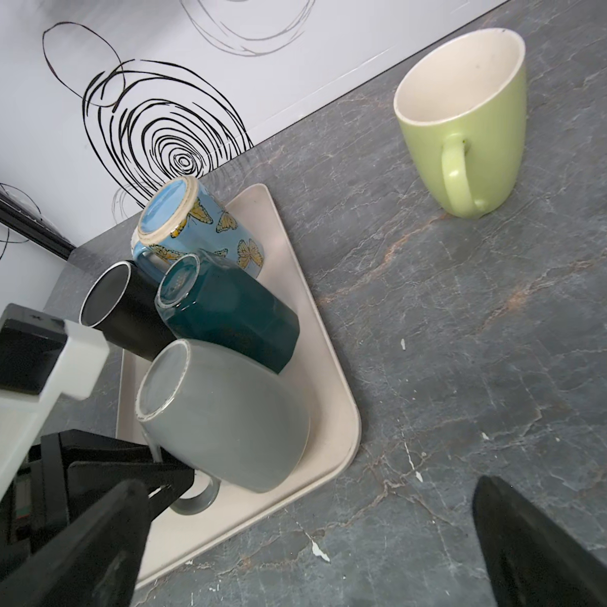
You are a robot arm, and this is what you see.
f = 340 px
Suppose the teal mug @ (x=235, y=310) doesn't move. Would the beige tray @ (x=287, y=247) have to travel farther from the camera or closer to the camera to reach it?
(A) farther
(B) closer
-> B
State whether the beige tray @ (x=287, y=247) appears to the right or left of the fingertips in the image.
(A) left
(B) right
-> A
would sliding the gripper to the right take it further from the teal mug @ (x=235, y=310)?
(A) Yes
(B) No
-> A
